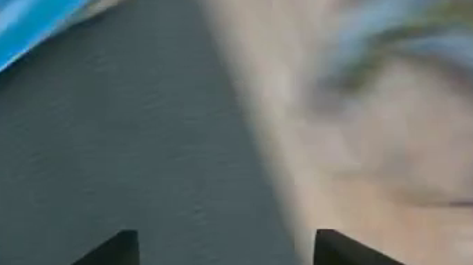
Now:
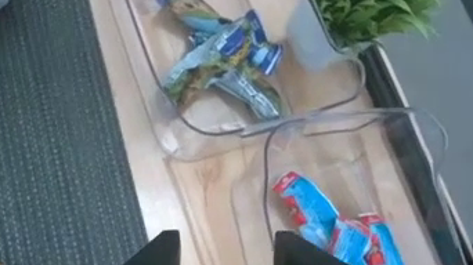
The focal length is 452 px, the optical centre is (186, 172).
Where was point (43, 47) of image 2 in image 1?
[131, 27]
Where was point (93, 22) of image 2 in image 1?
out of view
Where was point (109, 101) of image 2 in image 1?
[238, 98]
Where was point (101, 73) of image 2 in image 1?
[221, 55]
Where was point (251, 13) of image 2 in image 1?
out of view
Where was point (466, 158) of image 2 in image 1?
out of view
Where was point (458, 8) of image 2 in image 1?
out of view
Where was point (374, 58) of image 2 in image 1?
out of view
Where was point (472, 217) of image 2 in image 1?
out of view
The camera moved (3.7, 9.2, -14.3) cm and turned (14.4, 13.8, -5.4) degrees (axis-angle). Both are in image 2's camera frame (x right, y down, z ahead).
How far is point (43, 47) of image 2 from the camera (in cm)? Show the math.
Match in image 1: (131, 27)
Lens distortion: small
Without the rotation = (131, 27) rotated by (-14.4, -13.8, 5.4) degrees = (29, 131)
Parallax in y = 131 - 47 = 84 px
Pixels from centre = 131 - 172 = -41 px
Depth = (focal length · move down - pixels from centre · move ahead) / parallax = (452 · 9.2 - (-41) · (-14.3)) / 84 = (4158.4 - 586.3) / 84 = 3572.1 / 84 = 42.5 cm
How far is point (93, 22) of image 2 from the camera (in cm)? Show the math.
Match in image 1: out of view, so can't triangulate
Depth by eye ≈ 44.2 cm
